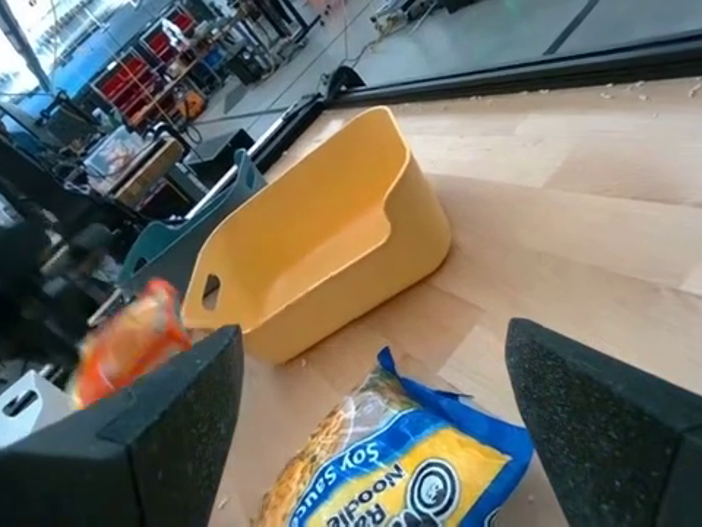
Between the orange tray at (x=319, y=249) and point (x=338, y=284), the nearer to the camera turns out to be point (x=338, y=284).
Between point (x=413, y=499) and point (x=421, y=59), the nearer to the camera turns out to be point (x=413, y=499).
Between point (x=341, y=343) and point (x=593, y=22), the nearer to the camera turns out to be point (x=341, y=343).
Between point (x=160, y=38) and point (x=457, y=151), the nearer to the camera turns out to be point (x=457, y=151).
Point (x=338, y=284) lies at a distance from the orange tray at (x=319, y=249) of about fourteen centimetres.
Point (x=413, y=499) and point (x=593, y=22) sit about two hundred sixty-one centimetres from each other.
